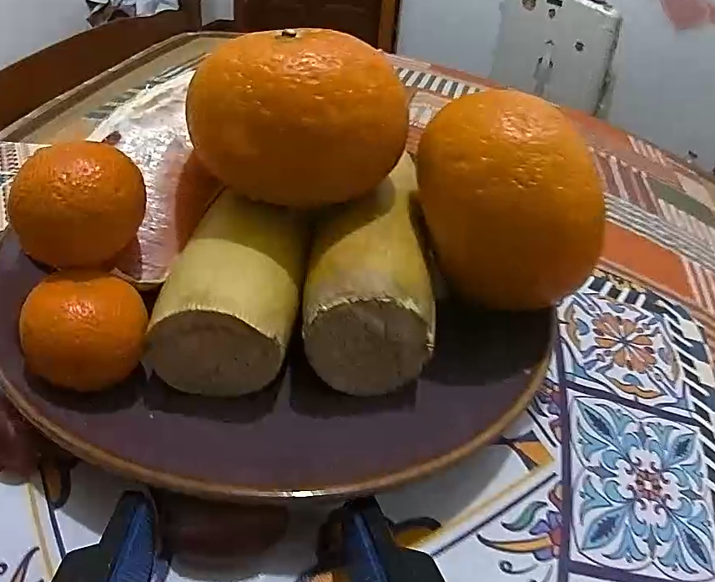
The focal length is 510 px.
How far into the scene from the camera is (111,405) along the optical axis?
118 millimetres

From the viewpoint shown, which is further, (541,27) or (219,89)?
(541,27)

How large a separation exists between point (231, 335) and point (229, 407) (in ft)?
0.077

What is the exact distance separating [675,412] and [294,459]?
15.5 cm

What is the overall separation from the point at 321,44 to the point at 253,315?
0.075 m

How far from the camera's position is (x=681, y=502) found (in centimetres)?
14.2

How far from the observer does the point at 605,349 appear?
0.194 m

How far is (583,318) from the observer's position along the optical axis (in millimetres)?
206

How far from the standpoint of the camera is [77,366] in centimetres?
10.8

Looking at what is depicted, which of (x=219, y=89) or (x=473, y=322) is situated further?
(x=473, y=322)

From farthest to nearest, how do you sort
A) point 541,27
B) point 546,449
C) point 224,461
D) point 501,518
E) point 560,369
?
point 541,27
point 560,369
point 546,449
point 501,518
point 224,461

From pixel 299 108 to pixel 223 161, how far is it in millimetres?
26

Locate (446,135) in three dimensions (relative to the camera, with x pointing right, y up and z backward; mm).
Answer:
(26, 43, -137)

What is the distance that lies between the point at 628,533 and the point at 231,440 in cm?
12.3

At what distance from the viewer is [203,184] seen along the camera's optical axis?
0.159 metres

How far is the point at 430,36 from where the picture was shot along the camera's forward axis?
1.843 meters

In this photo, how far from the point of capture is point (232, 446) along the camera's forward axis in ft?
0.380

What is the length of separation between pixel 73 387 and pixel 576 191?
139mm

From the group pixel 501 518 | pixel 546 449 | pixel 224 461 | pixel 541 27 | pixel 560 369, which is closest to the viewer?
pixel 224 461

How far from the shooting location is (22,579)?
0.296ft

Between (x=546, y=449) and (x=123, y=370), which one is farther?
(x=546, y=449)

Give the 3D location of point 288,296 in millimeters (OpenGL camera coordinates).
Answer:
(-17, -1, -130)

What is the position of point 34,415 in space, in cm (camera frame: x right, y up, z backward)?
(-7.5, -2.7, -10.1)
